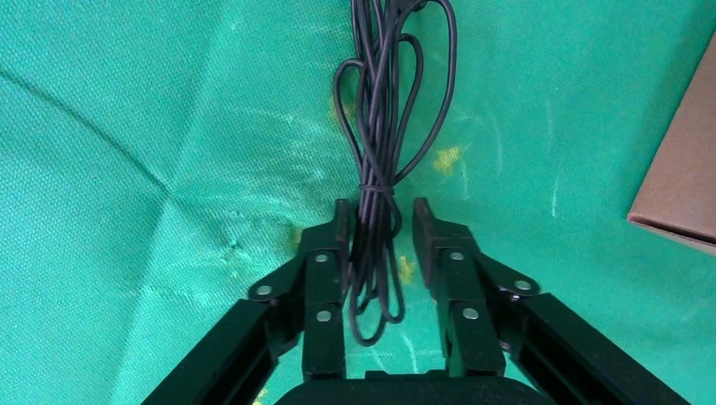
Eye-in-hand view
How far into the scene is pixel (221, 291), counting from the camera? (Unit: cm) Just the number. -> 16.3
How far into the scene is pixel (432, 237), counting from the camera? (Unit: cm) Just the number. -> 11.9
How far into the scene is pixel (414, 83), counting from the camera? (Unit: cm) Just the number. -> 16.2
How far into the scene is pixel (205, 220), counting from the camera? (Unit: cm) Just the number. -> 15.5
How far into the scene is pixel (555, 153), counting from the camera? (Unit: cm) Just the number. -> 19.3
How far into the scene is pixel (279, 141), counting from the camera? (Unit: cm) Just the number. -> 15.5
